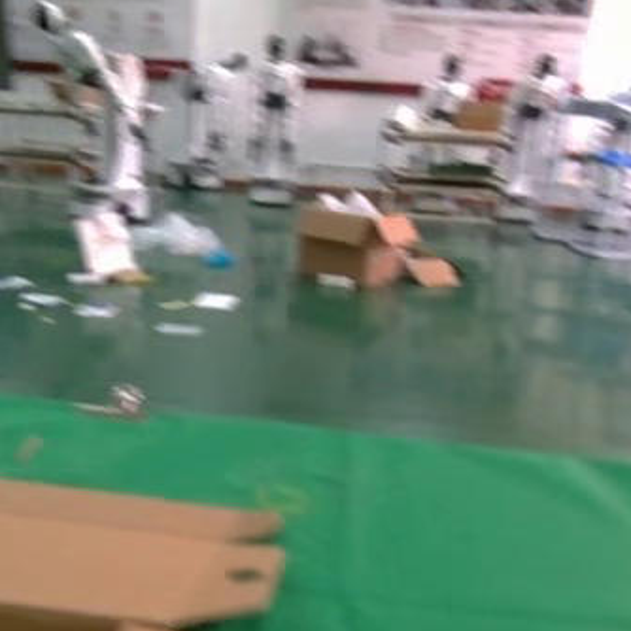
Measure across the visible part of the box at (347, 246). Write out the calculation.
Physical span ≈ 57.8 cm
Edges: (300, 240), (401, 253)
Span in pixels = √((401 − 300)² + (253 − 240)²) = 102 px
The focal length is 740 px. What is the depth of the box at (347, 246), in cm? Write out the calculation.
Depth = focal length × physical span / span in pixels = 740 × 57.8 / 102 = 419.3 cm
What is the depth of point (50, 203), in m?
5.568
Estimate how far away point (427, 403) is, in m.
2.750
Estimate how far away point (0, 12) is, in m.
5.359
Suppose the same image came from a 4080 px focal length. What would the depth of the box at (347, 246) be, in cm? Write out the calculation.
Depth = focal length × physical span / span in pixels = 4080 × 57.8 / 102 = 2312.0 cm
